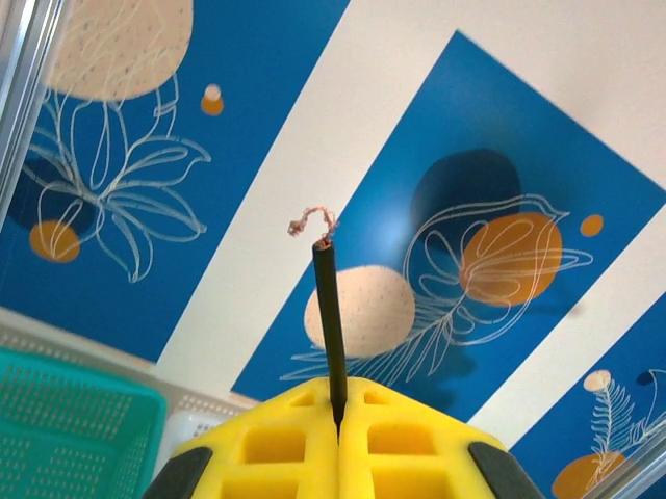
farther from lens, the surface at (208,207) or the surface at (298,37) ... the surface at (208,207)
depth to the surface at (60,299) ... 57.1 centimetres
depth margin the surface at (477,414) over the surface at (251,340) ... 11.2 centimetres
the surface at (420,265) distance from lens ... 60.4 centimetres
